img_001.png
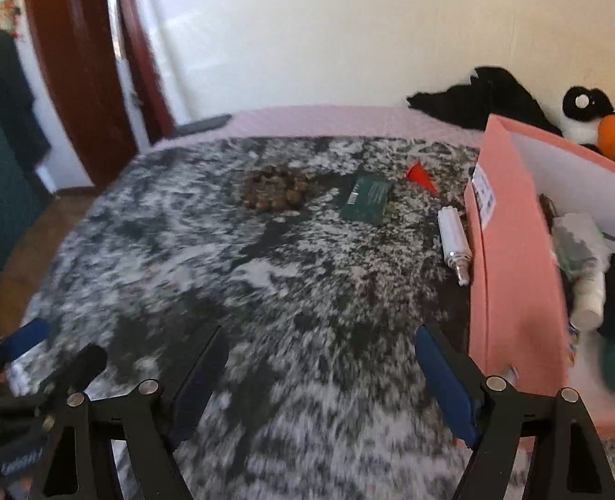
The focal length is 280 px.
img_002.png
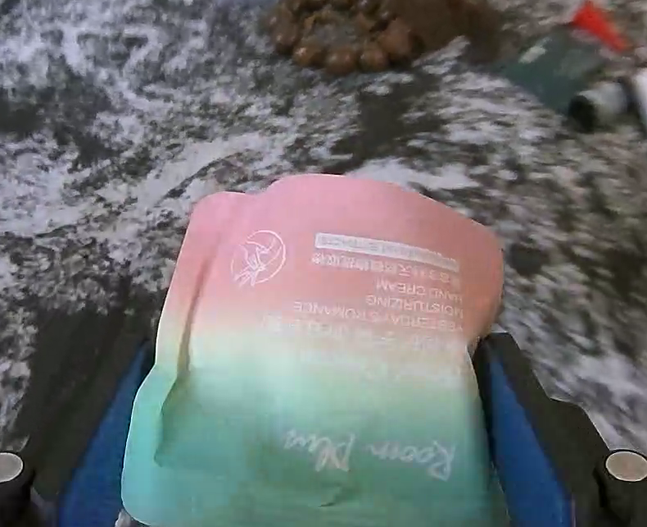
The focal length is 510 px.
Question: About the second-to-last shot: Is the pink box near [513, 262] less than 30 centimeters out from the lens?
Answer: Yep.

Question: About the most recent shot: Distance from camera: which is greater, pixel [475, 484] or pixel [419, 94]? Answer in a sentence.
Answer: That would be pixel [419, 94].

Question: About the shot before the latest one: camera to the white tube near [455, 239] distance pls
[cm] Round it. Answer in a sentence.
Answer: The camera is 28 centimeters from the white tube near [455, 239].

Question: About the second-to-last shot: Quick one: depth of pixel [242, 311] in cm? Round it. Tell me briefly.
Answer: Roughly 28 centimeters.

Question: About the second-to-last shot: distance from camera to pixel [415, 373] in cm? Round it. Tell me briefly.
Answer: 22 centimeters.

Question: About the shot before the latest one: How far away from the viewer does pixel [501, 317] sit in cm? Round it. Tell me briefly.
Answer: Roughly 18 centimeters from the viewpoint.

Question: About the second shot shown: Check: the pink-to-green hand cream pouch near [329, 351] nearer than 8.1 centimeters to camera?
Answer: Nope.

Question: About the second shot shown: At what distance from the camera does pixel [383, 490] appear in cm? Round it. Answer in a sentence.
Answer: The depth is 10 centimeters.

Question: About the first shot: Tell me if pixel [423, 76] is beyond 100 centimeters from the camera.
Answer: Nope.

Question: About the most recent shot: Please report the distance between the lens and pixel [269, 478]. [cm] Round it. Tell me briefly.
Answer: Depth: 10 centimeters.

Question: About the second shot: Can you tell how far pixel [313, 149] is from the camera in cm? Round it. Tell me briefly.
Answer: Maybe 30 centimeters.

